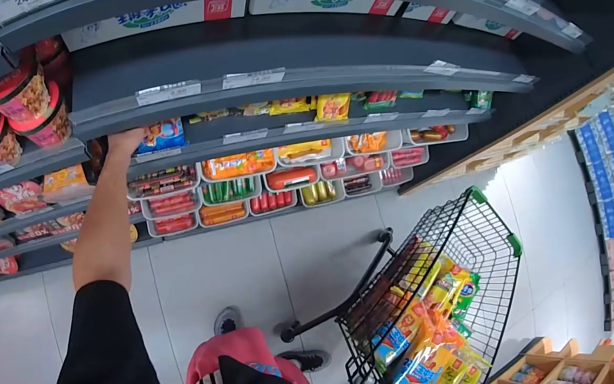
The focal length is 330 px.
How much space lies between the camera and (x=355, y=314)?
107.2cm

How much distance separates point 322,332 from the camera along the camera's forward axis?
55.51 inches

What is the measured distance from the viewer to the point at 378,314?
0.89 m

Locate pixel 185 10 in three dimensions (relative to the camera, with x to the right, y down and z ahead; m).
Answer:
(-0.195, -0.328, 0.478)

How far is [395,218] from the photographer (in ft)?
5.60

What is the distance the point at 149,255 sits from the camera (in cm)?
133.2

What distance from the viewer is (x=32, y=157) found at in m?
0.44

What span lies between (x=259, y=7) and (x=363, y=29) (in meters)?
0.25

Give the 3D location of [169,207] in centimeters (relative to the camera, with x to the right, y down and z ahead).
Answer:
(-47.7, 5.1, 105.9)

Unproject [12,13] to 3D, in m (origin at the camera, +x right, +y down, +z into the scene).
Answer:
(-0.271, -0.191, 0.180)

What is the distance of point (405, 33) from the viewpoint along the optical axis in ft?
2.31

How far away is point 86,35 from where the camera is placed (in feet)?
1.40

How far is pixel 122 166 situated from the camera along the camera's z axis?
0.46 m
